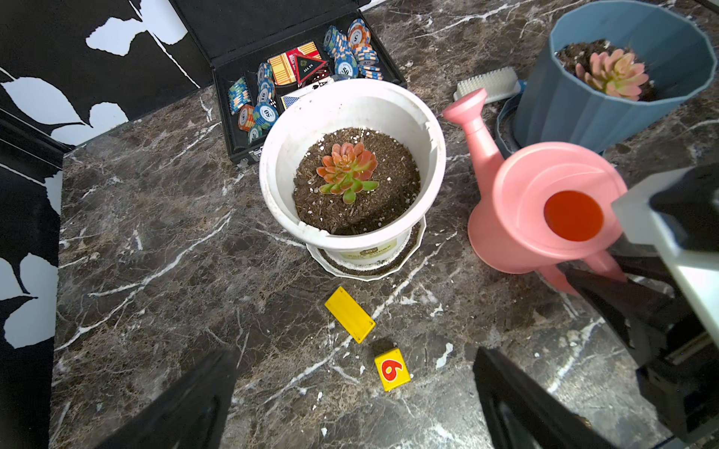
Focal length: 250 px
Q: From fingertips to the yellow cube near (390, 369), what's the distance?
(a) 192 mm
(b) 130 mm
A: a
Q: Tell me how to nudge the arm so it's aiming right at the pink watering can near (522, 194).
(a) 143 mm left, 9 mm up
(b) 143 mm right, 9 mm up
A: b
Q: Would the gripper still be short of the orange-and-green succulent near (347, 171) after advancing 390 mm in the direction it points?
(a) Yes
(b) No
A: b
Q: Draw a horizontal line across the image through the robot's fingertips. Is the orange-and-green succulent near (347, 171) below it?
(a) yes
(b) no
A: b
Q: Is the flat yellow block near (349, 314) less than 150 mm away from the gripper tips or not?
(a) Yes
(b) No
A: b
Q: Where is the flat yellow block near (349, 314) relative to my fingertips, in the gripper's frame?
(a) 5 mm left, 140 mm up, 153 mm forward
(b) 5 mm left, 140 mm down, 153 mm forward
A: b
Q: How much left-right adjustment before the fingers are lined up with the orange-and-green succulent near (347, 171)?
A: 6 mm left.
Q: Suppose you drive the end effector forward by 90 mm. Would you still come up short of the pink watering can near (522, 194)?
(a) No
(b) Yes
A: b
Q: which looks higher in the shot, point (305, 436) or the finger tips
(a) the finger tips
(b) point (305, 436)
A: a
